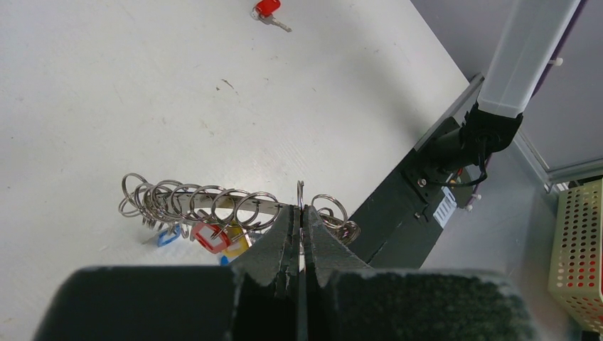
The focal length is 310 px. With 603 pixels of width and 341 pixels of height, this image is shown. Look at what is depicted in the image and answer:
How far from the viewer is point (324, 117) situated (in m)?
0.450

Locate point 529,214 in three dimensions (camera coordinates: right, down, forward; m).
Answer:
(0.470, 0.086, 0.639)

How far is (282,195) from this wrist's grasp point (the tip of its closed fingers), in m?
0.233

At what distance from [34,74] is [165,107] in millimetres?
118

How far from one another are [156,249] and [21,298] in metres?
0.102

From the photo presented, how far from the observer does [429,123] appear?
1.843 ft

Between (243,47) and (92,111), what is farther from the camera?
(243,47)

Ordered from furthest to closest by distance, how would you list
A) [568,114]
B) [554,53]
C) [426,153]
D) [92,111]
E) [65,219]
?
[568,114], [426,153], [554,53], [92,111], [65,219]

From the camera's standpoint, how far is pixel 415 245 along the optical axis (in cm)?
46.0

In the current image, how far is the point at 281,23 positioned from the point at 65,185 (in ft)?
1.162

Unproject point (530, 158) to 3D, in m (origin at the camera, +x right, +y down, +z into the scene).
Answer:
(0.524, -0.035, 0.709)

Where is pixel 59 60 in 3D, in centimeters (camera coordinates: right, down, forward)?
(-24.7, -11.5, 30.7)

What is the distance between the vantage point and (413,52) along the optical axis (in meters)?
0.610

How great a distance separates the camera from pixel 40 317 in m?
0.246

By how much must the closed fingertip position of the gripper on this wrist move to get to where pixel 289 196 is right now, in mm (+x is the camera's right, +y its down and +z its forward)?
(-18, 10, 235)

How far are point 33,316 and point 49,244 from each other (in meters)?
0.056

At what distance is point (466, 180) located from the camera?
55.8 centimetres

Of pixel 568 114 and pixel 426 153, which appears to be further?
pixel 568 114

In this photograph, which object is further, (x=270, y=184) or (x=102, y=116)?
(x=270, y=184)

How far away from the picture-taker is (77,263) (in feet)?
0.874

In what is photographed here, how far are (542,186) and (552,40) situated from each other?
497 mm

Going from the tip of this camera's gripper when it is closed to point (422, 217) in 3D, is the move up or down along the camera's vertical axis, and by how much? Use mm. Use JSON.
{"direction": "down", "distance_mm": 51}

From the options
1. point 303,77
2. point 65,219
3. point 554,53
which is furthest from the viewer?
point 303,77

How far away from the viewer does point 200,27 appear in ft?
1.302

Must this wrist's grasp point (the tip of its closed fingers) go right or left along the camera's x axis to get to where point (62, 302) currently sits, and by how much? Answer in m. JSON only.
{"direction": "left", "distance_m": 0.024}

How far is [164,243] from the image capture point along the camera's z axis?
0.994 ft

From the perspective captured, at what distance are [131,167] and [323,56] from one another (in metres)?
0.326
